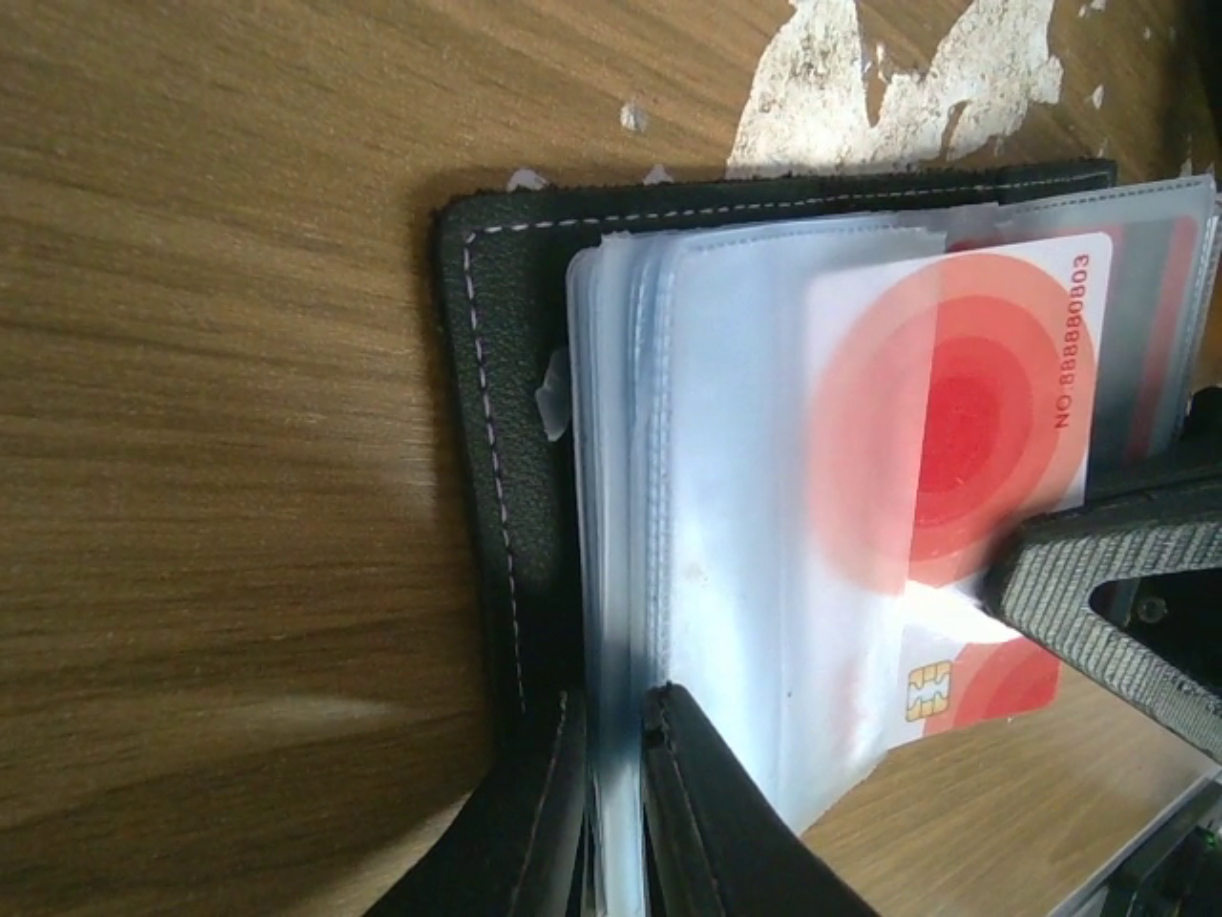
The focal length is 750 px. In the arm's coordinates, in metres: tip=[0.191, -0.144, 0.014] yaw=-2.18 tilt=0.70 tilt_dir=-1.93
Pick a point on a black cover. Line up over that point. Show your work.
Black cover: pixel (503, 247)
Where the gripper would land: (614, 735)
Offset right in the picture ≈ -0.010 m
Offset up in the picture ≈ 0.060 m
Picture right, in the arm's axes = (cos(yaw), sin(yaw)) = (cos(-2.18), sin(-2.18)) = (-0.572, -0.820)
Picture up, in the arm's axes = (-sin(yaw), cos(yaw)) = (0.820, -0.572)
Move = offset right × picture right + offset up × picture up = -0.010 × (-0.572, -0.820) + 0.060 × (0.820, -0.572) = (0.055, -0.026) m
Target = tip + move = (0.191, -0.144) + (0.055, -0.026) = (0.246, -0.170) m
Length of the move = √(0.055² + (-0.026)²) = 0.061 m
Lined up before the move (within 0.02 m)? 0.061 ≥ 0.02, so no
